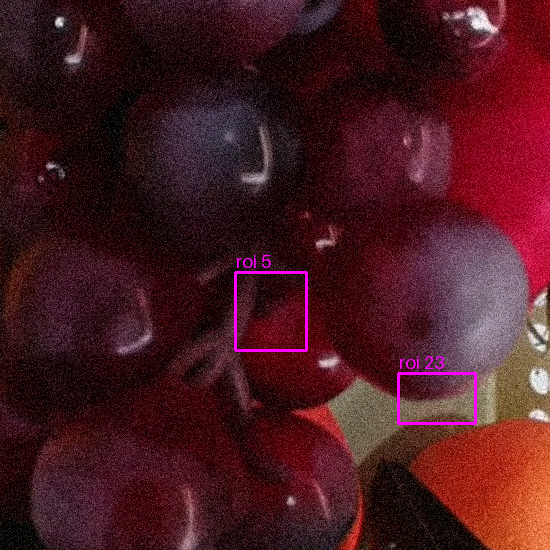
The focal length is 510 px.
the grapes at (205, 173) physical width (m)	0.018
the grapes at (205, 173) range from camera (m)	0.048
